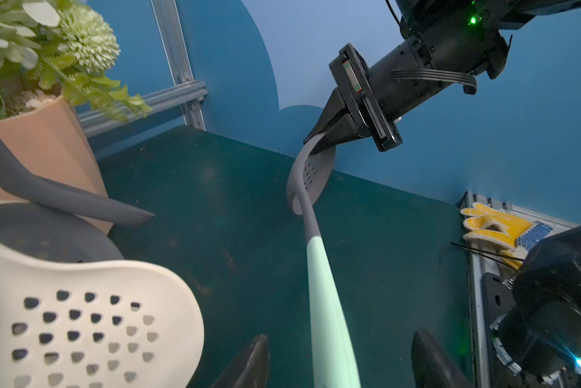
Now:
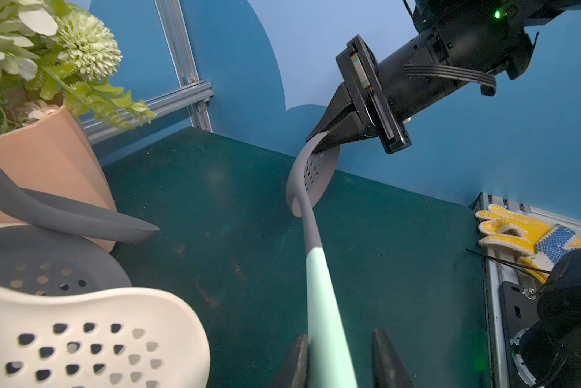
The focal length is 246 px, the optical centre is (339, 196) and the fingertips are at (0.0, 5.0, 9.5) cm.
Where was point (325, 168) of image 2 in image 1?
[322, 168]
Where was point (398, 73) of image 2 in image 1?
[387, 77]
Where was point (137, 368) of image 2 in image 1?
[134, 339]
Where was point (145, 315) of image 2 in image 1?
[143, 289]
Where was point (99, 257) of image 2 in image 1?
[97, 239]
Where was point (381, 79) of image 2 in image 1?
[372, 83]
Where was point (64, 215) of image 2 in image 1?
[64, 194]
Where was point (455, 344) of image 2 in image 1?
[440, 330]
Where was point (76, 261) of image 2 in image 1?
[75, 241]
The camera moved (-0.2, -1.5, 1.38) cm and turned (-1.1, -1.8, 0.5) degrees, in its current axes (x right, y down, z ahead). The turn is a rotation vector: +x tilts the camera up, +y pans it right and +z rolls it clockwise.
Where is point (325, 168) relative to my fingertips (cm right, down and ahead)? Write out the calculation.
In image 1: (322, 168)
Lens distortion: small
Corrected for the turn = (322, 168) rotated by (1.1, 1.8, -0.5) degrees = (329, 163)
Shift in y = 163 − 168 = -5 px, too small to triangulate
Depth ≈ 28.2 cm
Right of the camera ≈ -1.6 cm
Down from the camera ≈ -3.0 cm
Offset = (right, down, depth) − fingertips = (-1.6, -3.0, 28.2) − (0.0, 5.0, 9.5) = (-1.6, -8.0, 18.7) cm
Between the fingers? no
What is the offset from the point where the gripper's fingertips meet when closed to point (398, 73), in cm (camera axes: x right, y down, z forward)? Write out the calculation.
In image 1: (387, 77)
Lens distortion: small
Corrected for the turn = (387, 77) rotated by (1.1, 1.8, -0.5) degrees = (394, 70)
Shift in x = 394 − 398 = -4 px, too small to triangulate
Depth ≈ 21.5 cm
Right of the camera ≈ 5.2 cm
Down from the camera ≈ -10.1 cm
Offset = (right, down, depth) − fingertips = (5.2, -10.1, 21.5) − (0.0, 5.0, 9.5) = (5.2, -15.1, 12.0) cm
Between the fingers? no
